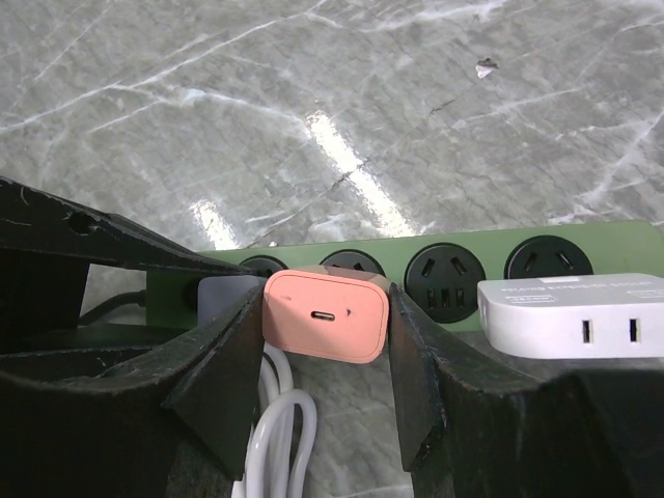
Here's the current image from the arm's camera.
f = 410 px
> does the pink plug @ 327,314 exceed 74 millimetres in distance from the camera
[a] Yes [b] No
[a] Yes
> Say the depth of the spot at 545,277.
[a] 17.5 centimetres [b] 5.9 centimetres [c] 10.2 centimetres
[a] 17.5 centimetres
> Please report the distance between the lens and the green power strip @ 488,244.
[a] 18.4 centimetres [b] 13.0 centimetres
[a] 18.4 centimetres
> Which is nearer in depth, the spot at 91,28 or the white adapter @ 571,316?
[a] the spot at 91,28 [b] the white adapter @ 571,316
[b] the white adapter @ 571,316
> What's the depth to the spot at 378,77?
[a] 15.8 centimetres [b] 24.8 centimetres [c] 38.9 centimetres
[b] 24.8 centimetres
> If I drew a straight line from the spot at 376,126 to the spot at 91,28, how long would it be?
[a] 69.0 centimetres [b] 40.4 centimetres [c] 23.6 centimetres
[c] 23.6 centimetres
